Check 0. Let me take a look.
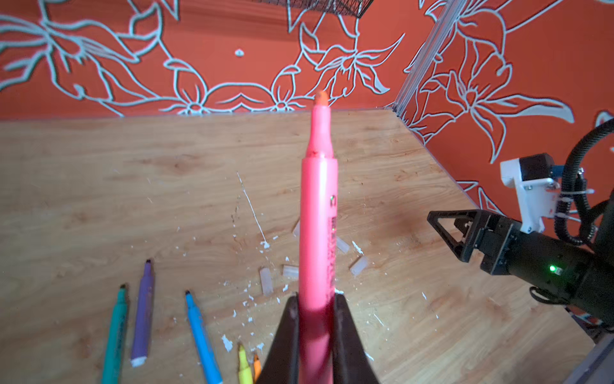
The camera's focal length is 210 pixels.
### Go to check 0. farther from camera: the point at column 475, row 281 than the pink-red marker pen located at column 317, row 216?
yep

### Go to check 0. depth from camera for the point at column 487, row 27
Estimated at 21.8 inches.

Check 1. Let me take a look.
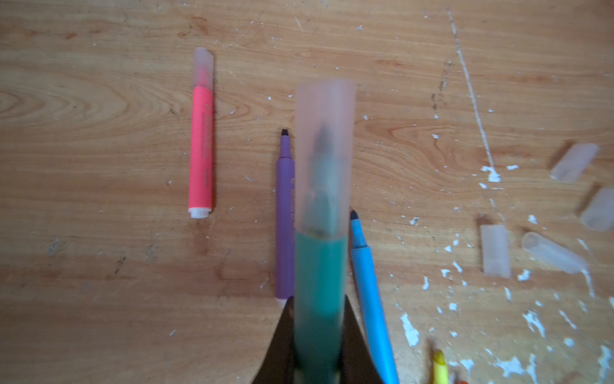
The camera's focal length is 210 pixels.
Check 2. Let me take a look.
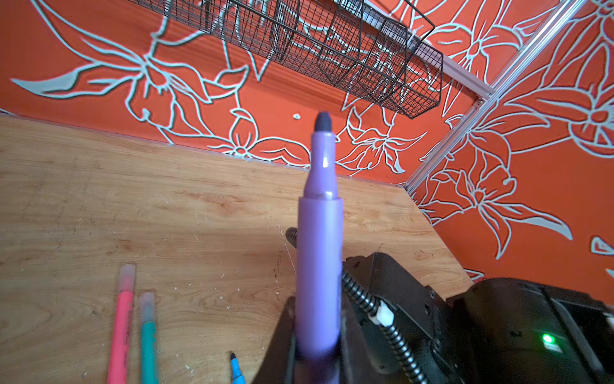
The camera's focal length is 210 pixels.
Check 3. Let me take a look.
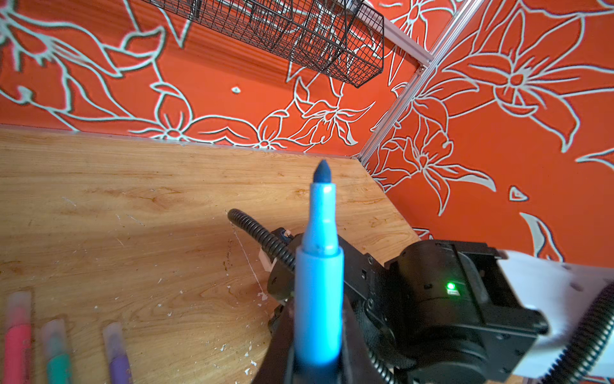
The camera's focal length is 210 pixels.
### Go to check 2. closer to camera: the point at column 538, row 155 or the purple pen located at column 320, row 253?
That's the purple pen located at column 320, row 253.

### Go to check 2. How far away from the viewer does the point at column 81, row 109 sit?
Looks like 16.9 inches.

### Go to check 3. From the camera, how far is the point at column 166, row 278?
12.1 inches, roughly.

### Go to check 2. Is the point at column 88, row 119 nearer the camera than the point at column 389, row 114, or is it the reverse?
Closer: the point at column 88, row 119

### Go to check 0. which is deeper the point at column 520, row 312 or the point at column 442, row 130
The point at column 442, row 130.

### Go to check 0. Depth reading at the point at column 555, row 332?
I'd say 15.9 inches.

